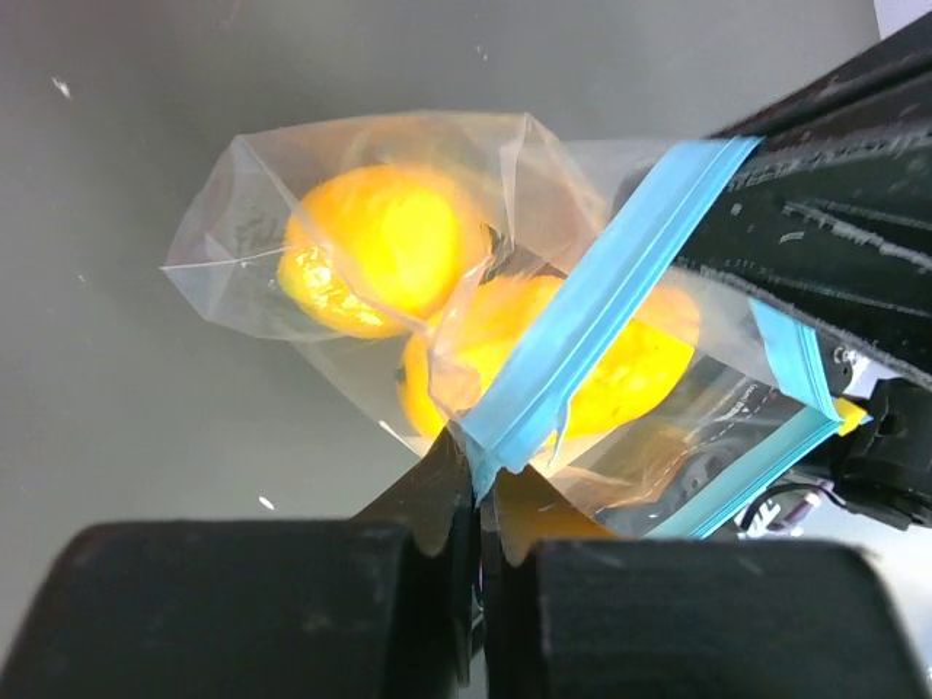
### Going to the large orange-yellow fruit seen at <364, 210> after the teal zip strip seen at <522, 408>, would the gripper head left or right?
left

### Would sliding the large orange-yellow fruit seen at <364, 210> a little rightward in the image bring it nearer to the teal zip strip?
yes

